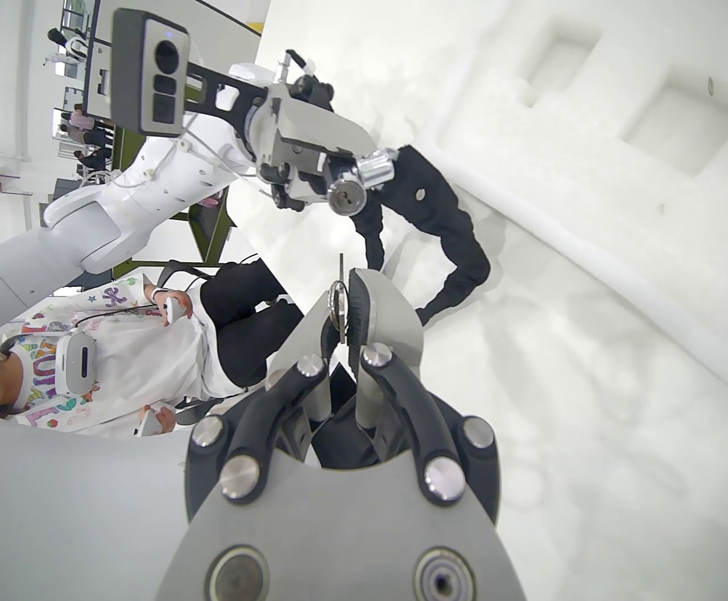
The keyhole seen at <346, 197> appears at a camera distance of fifteen centimetres.
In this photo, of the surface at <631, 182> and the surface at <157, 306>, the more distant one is the surface at <157, 306>.
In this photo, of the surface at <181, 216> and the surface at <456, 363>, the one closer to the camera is the surface at <456, 363>.
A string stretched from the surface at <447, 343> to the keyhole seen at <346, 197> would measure twenty-one centimetres.
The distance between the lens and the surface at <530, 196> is twenty centimetres.
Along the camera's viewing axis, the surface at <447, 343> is twenty-nine centimetres out.
